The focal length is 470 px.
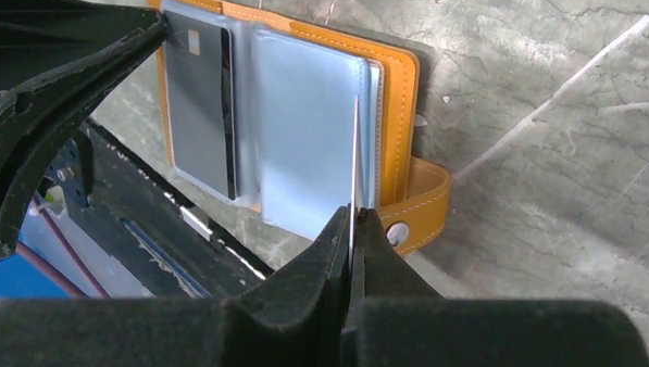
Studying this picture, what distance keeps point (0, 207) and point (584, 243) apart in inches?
8.08

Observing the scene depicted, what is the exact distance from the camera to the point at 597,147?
133mm

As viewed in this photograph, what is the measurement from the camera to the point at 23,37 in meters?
0.194

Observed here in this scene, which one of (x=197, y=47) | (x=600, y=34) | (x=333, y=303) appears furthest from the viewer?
(x=197, y=47)

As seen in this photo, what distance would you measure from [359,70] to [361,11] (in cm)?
2.3

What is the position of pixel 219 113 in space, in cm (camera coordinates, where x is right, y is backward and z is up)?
(-4.9, -22.6, 3.3)

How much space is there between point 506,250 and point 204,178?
0.159 m

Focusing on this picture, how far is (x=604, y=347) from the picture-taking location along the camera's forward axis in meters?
0.030

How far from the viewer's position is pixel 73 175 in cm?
38.4

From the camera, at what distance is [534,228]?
15.8cm

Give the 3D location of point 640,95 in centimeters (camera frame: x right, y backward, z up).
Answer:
(8.7, -11.9, 2.4)

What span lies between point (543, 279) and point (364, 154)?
79 millimetres

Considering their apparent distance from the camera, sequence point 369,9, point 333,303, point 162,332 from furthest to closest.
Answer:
point 369,9, point 333,303, point 162,332

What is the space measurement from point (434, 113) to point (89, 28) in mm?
154

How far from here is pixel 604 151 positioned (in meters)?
0.132

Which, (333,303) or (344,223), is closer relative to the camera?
(333,303)

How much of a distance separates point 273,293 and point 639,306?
0.423 ft

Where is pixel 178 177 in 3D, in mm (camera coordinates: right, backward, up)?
(-90, -305, 4)

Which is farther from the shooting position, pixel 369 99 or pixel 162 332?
pixel 369 99

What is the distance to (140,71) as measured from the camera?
28.3 centimetres

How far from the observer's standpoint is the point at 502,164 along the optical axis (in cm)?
15.6

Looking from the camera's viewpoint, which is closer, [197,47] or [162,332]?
[162,332]

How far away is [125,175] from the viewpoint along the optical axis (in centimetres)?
35.2
